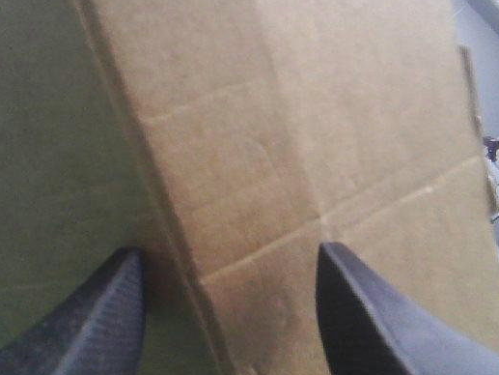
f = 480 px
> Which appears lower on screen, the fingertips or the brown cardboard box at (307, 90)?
the fingertips
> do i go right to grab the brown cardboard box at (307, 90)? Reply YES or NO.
YES
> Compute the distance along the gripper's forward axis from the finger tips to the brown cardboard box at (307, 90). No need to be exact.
~0.04 metres
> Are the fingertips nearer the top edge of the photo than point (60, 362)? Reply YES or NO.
YES
